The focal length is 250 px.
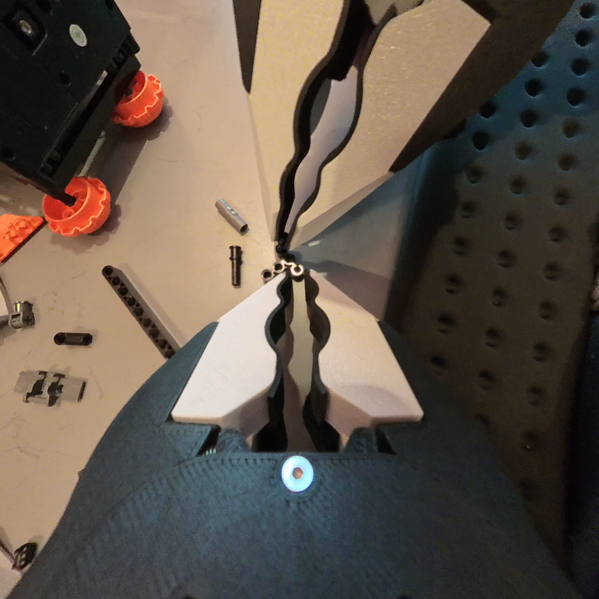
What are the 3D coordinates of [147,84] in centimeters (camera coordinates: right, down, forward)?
(-9.6, -13.5, 15.8)

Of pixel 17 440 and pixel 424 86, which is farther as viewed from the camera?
pixel 17 440

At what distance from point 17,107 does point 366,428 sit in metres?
0.190

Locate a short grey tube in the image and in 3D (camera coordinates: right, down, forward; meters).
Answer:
(231, 216), at (-0.042, -0.051, 0.156)

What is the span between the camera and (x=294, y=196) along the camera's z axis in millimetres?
124

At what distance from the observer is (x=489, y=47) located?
67 mm

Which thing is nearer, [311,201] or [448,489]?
[448,489]

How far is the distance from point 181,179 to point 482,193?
185 millimetres

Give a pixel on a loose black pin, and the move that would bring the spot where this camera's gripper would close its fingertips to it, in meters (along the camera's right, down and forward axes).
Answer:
(235, 265), offset (-0.039, -0.005, 0.000)

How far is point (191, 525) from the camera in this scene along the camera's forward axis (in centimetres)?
4.3

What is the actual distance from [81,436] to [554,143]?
1.040 ft

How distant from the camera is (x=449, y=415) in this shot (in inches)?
2.50

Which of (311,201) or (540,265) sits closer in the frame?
(311,201)

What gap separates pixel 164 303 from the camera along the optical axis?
0.155 meters

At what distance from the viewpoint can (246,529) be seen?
0.139 feet

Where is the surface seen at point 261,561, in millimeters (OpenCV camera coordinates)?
(-6, 41, 39)

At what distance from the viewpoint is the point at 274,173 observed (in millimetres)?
107

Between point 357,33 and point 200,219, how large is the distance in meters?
0.121

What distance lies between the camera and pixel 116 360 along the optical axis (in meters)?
0.149
